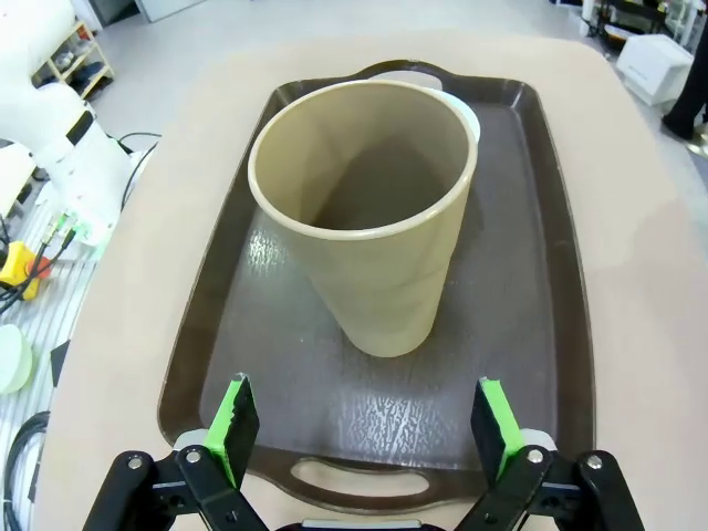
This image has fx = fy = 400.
Determine whether the dark tray seen at (x=531, y=245) is positioned at a distance of less than 680 mm from the camera.
Yes.
Which object lies further away from the lens, the point at (x=630, y=17) or the point at (x=272, y=378)?
The point at (x=630, y=17).
How far off is the point at (x=695, y=266) from whoever took this picture?
265 mm.
Nearer to camera: the point at (x=690, y=378), or the point at (x=481, y=430)?
The point at (x=481, y=430).
The point at (x=61, y=501): how much farther than the point at (x=455, y=168)?
76 mm.
